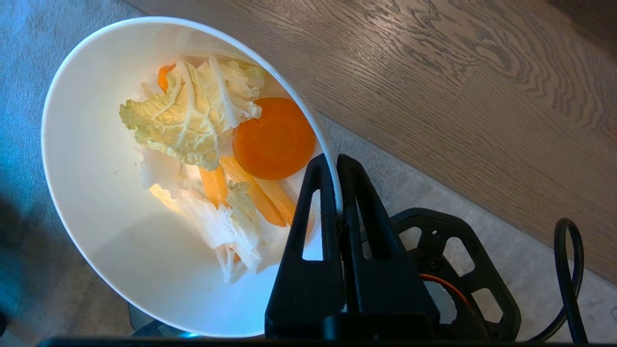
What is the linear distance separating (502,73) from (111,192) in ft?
2.60

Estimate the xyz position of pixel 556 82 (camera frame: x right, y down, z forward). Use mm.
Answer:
(554, -208, 687)

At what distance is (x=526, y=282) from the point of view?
0.82 m

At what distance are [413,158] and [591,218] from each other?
47.5cm

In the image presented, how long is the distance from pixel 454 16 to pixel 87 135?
74.5cm

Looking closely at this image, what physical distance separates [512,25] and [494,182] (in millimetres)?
357

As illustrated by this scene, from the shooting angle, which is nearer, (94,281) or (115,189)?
(115,189)

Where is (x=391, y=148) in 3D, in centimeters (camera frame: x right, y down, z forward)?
(19.7, -6.5, 75.0)

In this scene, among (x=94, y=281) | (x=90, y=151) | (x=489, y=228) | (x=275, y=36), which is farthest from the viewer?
(x=94, y=281)

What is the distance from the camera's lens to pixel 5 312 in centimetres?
94.8

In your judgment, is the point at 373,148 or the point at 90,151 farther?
the point at 373,148

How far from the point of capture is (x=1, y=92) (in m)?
0.76

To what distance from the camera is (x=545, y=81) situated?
27.10 inches

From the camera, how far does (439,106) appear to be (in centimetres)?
71.8

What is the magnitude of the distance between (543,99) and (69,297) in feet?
4.56

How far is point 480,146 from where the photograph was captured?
736mm

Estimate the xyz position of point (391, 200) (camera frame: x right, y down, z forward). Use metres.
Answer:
(0.203, 0.063, 0.777)

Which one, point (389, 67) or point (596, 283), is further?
point (596, 283)

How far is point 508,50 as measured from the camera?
0.68 meters

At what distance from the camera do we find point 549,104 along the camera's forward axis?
0.70 m

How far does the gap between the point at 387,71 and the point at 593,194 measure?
594 mm

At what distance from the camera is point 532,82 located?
0.69 metres

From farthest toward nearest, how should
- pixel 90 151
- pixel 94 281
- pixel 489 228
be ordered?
pixel 94 281 > pixel 489 228 > pixel 90 151
